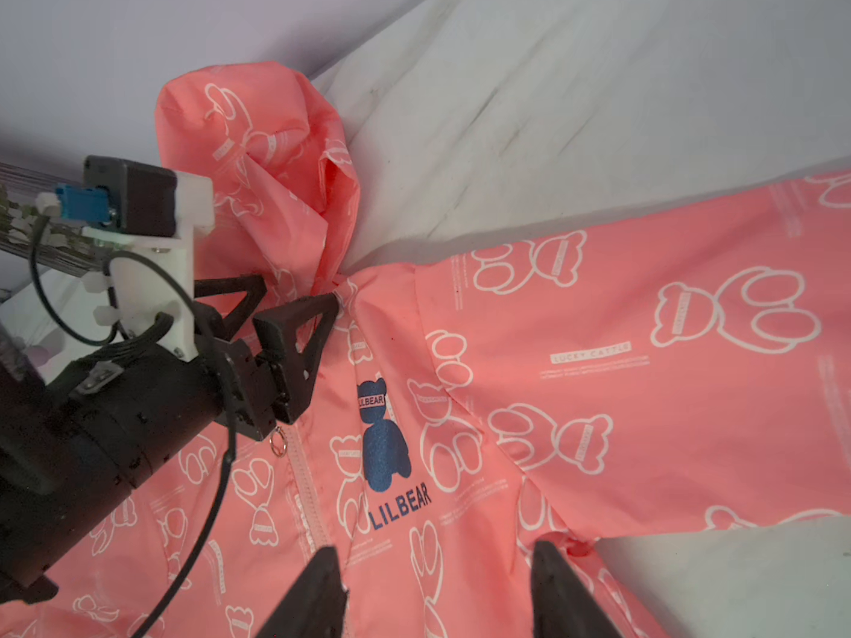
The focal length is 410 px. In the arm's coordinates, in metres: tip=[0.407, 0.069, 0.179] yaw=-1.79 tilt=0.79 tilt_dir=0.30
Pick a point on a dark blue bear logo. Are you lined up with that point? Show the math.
Dark blue bear logo: pixel (381, 444)
Going straight down, the gripper lands at: (556, 487)
Error right in the image ≈ -0.111 m
Error up in the image ≈ 0.020 m
Image right, in the arm's axes = (cos(yaw), sin(yaw)) = (cos(-1.79), sin(-1.79)) = (-0.217, -0.976)
Image up, in the arm's axes = (-sin(yaw), cos(yaw)) = (0.976, -0.217)
Move = error right · image right + error up · image up = -0.111 · (-0.217, -0.976) + 0.020 · (0.976, -0.217) = (0.044, 0.104) m
New position = tip + move = (0.407, 0.069) + (0.044, 0.104) = (0.451, 0.173) m
Length of the move = √(0.044² + 0.104²) = 0.113 m
Lined up (within 0.02 m)? 0.113 ≥ 0.02, so no
